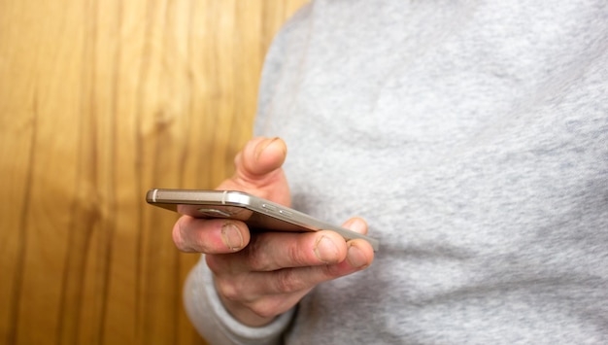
- camera-to-smartphone located at column 245, row 212 distance: 17in
- point column 485, row 210 distance to camera: 21in
- measured depth of point column 361, row 258: 19in
- camera range to point column 314, row 156: 25in
- 3D distance between the smartphone located at column 245, row 212 and point column 361, row 258: 4in
- range to point column 479, row 21: 23in
